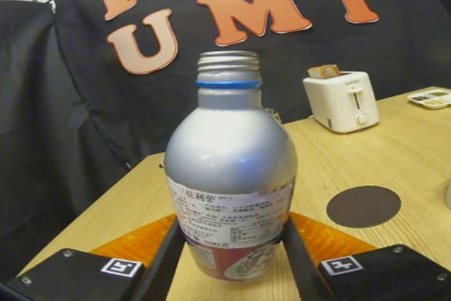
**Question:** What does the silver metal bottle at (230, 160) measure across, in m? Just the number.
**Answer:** 0.061

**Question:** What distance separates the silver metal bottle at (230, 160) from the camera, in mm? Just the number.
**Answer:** 91

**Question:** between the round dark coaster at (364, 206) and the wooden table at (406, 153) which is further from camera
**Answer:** wooden table

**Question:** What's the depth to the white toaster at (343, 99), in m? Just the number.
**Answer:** 0.446

